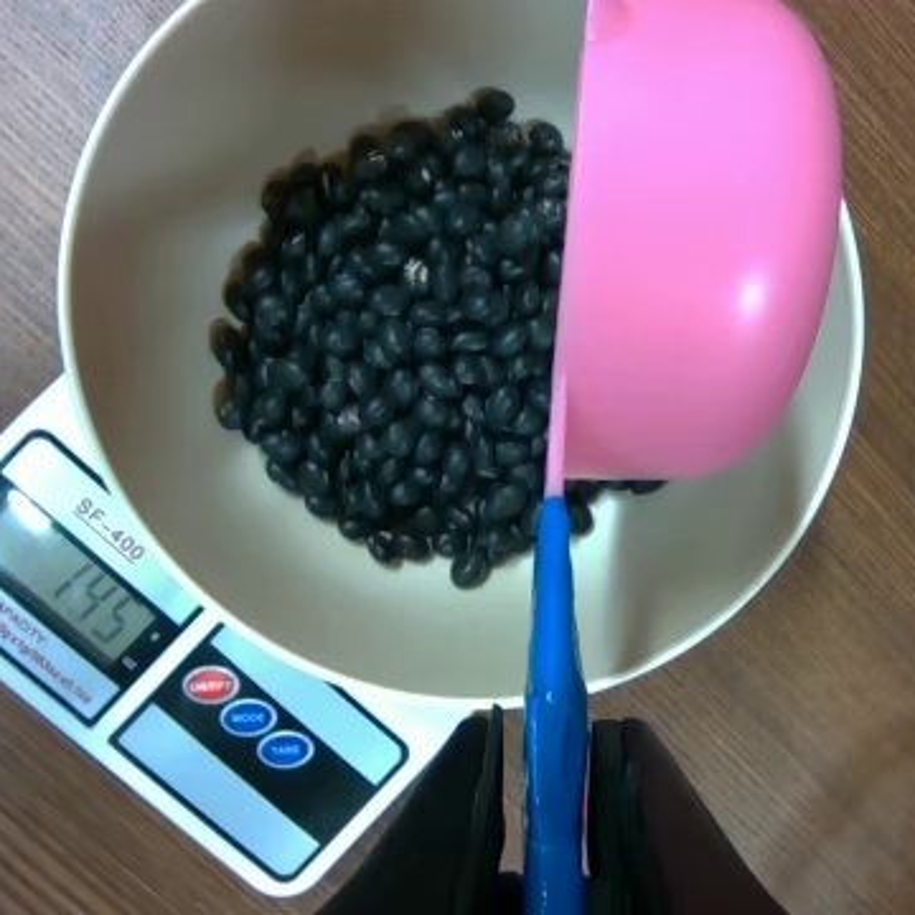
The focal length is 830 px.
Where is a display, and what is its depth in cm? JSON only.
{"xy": [21, 545], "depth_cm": 22.9}
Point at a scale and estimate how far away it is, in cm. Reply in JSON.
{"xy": [270, 758], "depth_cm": 23.9}
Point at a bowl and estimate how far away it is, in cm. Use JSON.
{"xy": [257, 77], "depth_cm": 18.6}
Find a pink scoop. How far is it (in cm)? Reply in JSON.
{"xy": [705, 156], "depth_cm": 10.5}
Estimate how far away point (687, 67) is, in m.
0.106
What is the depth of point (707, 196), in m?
0.105
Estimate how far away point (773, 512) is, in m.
0.193
